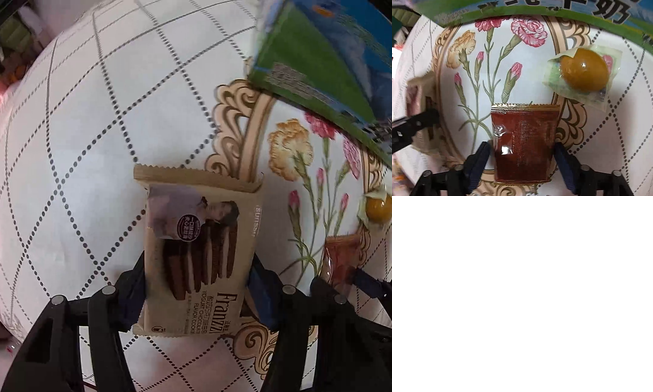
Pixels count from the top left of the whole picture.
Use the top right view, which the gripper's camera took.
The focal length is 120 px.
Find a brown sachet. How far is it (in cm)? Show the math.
Location: (524, 143)
Opposite edges: (493, 144), (553, 145)
Size in pixels = √((553 − 493)² + (145 − 144)²) = 60 px
True size ≈ 5.1 cm
Depth = focal length × true size / size in pixels = 120 × 5.1 / 60 = 10.2 cm
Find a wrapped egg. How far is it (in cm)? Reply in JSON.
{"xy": [583, 72], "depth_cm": 7.2}
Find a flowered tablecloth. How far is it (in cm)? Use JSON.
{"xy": [502, 58], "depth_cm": 9.6}
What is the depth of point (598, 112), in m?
0.081
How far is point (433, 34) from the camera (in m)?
0.117
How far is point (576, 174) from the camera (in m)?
0.064
